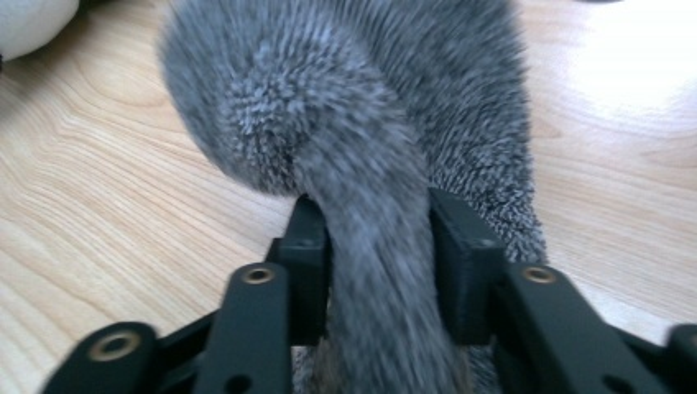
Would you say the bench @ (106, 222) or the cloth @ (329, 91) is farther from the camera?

The bench

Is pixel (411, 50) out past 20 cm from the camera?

Nope

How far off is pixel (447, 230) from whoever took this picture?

8 cm

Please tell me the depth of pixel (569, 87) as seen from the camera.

15 cm

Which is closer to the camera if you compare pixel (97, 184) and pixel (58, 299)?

Pixel (58, 299)

